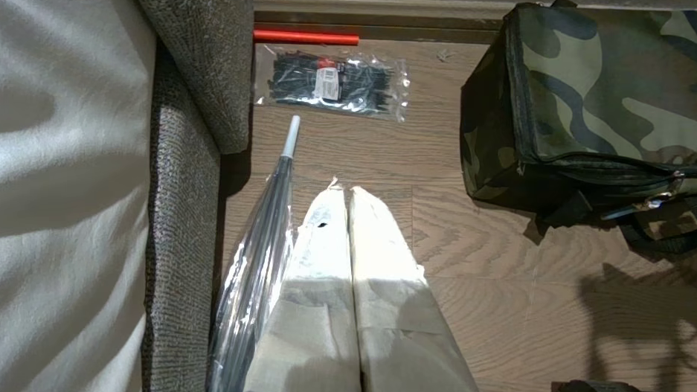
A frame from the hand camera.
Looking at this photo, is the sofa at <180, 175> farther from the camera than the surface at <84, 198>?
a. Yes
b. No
a. Yes
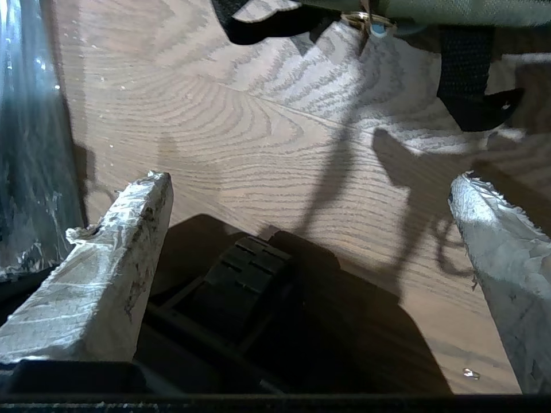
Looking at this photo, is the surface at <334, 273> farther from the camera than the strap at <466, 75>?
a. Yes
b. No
a. Yes
